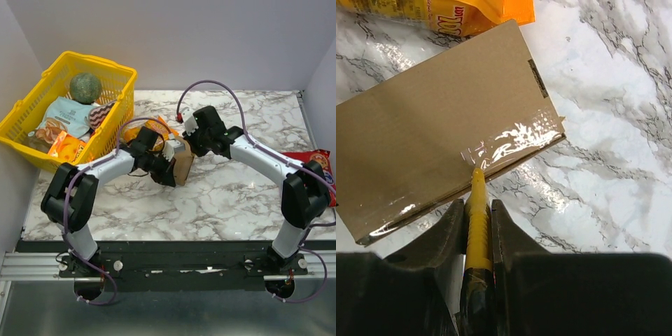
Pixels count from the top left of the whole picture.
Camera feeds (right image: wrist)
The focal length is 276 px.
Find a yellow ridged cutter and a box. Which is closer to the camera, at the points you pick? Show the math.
Yellow ridged cutter: at (478, 227), depth ≈ 11.0 cm
Box: at (426, 133), depth ≈ 19.6 cm
Compare the depths: 11.0 < 19.6
Closer: yellow ridged cutter
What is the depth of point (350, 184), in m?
0.196
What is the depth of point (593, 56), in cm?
25.9
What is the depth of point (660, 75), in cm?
27.0
